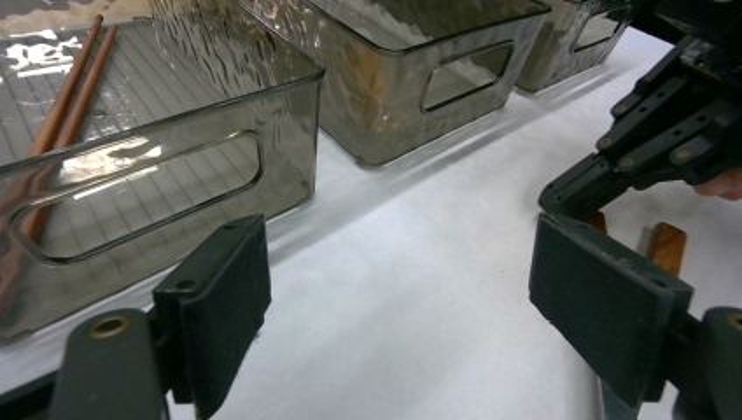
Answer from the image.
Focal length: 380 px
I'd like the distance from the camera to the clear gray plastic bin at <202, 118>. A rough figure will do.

13 centimetres

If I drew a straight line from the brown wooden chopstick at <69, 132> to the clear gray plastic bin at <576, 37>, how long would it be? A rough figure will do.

36 centimetres

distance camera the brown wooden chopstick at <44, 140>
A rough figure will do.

20 centimetres

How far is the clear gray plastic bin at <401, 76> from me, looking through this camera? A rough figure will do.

19 centimetres

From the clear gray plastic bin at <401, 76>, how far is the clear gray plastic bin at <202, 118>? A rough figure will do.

10 centimetres

